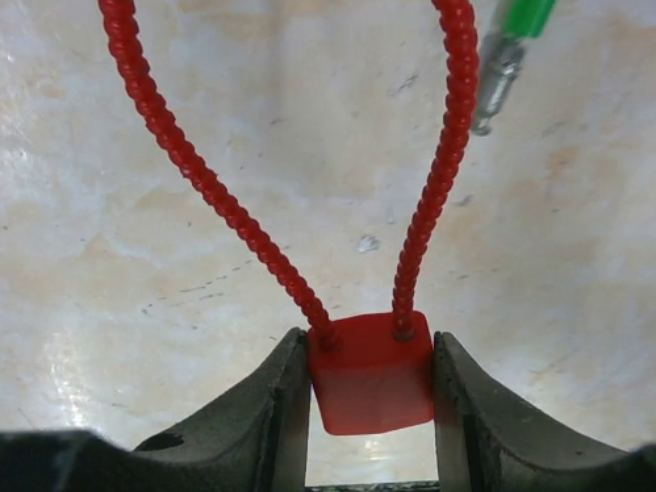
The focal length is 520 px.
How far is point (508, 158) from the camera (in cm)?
20.1
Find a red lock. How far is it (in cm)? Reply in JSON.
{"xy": [372, 383], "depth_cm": 13.5}
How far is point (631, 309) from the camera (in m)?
0.259
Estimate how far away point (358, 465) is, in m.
0.296
